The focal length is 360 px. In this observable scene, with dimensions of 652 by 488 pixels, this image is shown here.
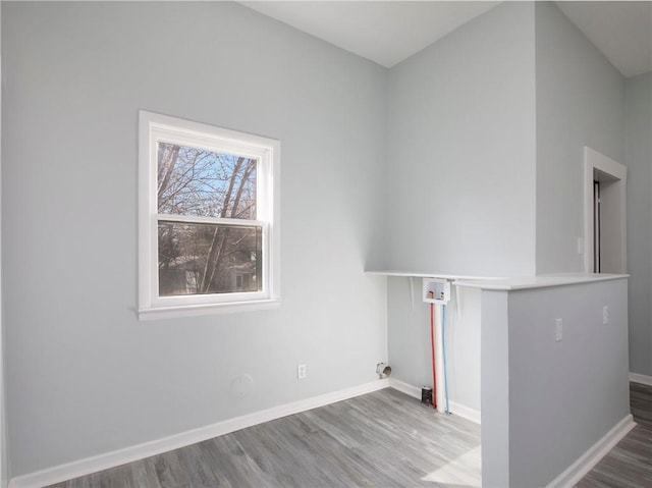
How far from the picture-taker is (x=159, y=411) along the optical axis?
2.21 m

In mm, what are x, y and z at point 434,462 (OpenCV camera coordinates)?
(628, 1261, 2104)

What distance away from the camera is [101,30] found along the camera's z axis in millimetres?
2055

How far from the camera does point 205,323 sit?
2385mm

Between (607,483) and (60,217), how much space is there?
3218 millimetres

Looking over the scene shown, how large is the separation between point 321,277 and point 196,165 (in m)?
1.27

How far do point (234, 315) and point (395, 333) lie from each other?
154 cm

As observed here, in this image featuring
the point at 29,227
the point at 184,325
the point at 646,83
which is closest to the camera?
the point at 29,227

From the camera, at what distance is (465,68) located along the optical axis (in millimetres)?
2793

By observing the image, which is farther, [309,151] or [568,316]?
[309,151]

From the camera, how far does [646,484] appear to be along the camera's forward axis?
190cm

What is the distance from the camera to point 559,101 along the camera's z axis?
258 centimetres

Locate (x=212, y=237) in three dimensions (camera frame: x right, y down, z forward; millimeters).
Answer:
(-778, -42, 2490)

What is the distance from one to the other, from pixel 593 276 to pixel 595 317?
0.91 ft

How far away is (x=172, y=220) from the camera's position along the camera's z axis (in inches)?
91.7

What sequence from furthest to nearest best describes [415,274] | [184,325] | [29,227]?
1. [415,274]
2. [184,325]
3. [29,227]

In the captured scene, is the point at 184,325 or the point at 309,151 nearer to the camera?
the point at 184,325

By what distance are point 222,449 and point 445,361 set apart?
171cm

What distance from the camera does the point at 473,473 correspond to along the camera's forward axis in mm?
1993

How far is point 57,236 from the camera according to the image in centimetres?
193

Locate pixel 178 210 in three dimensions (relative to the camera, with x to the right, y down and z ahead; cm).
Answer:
(-96, -22, 237)

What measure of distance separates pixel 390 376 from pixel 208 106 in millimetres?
2697

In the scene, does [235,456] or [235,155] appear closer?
[235,456]
